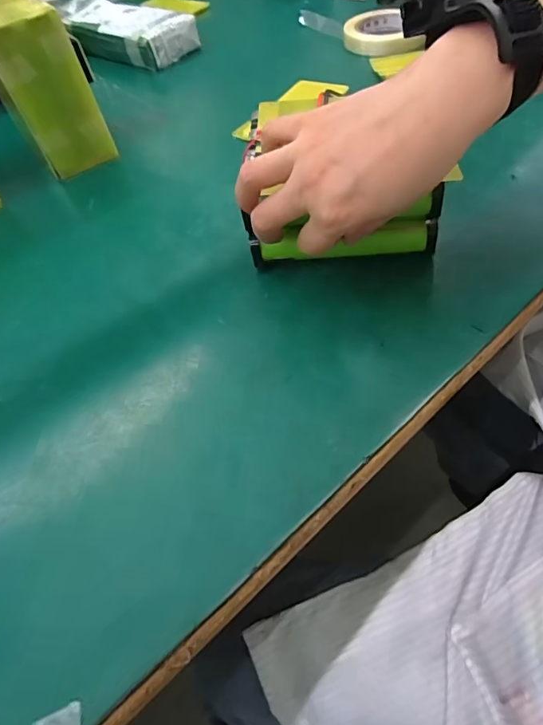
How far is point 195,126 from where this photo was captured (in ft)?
1.772

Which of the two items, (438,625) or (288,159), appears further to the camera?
(438,625)

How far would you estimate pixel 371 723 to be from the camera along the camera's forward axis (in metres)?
0.351

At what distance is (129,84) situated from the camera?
2.068 feet

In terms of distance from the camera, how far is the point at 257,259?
1.181ft

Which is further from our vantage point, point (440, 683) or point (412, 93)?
point (440, 683)

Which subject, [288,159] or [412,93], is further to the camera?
[288,159]

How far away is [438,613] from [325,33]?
0.749 metres

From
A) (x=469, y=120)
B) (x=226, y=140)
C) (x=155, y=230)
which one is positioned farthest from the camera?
(x=226, y=140)

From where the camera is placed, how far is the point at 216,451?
484 millimetres

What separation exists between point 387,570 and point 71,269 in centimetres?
38.0

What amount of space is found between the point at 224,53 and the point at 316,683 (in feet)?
2.613

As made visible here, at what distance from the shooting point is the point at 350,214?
24.8 cm

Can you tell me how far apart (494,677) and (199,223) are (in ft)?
1.376

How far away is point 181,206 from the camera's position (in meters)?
0.443

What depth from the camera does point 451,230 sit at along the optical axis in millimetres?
360

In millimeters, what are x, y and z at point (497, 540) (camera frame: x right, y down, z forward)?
(173, 133, 349)

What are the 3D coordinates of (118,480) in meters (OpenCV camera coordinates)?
(-0.145, 0.110, 0.460)

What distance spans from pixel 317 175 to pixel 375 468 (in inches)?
6.71

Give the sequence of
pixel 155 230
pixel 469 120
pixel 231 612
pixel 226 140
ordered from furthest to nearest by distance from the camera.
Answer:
pixel 226 140
pixel 155 230
pixel 231 612
pixel 469 120

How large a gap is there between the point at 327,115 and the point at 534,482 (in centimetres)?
31.4

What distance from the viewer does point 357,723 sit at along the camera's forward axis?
35.5 cm

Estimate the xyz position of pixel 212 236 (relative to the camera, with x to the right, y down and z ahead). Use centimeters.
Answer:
(-5.1, -11.3, 40.0)
